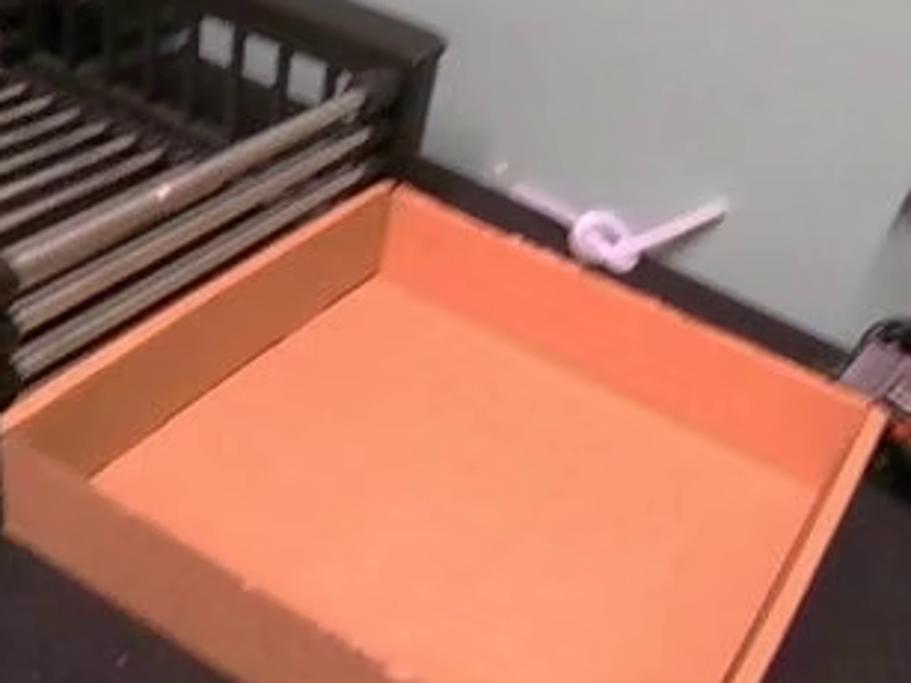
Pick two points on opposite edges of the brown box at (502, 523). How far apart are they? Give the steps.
Real size ≈ 19.8 cm
Opposite edges: (149, 321), (760, 670)
Size in pixels = √((760 − 149)² + (670 − 321)²) = 704 px
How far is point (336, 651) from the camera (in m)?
0.27
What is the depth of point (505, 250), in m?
0.43
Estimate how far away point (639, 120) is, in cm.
49.2
